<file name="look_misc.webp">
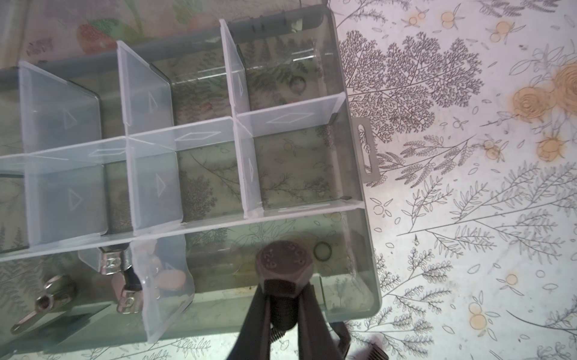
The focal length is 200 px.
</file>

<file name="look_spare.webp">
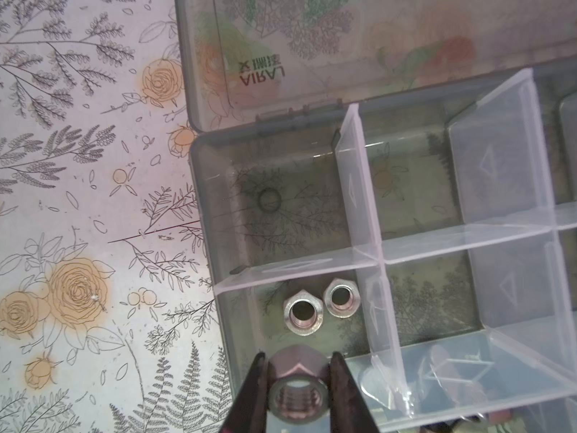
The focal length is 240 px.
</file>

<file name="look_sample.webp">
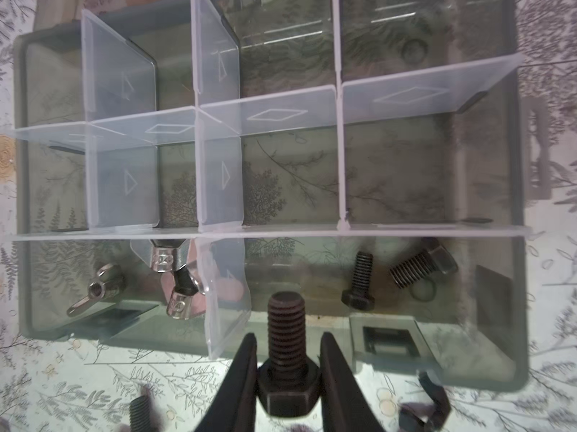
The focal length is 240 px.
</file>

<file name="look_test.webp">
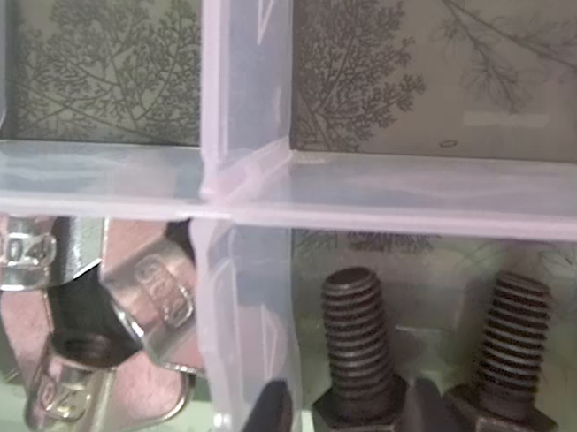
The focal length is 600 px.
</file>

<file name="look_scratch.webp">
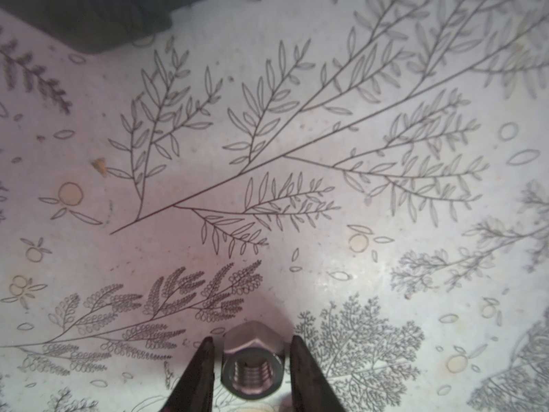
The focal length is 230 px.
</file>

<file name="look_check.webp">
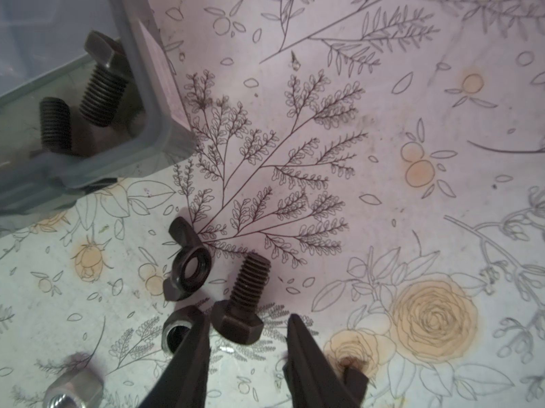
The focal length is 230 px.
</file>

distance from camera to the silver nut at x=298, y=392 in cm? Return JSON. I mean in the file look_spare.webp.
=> {"value_cm": 8.8}
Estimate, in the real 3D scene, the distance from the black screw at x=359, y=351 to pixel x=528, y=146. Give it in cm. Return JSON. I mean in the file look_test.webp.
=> {"value_cm": 5.7}
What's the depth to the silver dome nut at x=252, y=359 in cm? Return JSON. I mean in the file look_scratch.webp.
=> {"value_cm": 9.1}
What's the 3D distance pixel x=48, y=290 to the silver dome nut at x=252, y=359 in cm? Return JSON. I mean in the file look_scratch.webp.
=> {"value_cm": 8.5}
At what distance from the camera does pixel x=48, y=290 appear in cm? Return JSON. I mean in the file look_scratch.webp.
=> {"value_cm": 8.2}
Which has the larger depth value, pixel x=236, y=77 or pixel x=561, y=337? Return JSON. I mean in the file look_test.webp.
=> {"value": "pixel x=561, y=337"}
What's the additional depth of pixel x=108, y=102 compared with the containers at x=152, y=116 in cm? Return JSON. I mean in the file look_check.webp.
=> {"value_cm": 3.3}
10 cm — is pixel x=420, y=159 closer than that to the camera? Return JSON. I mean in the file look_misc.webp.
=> {"value": false}
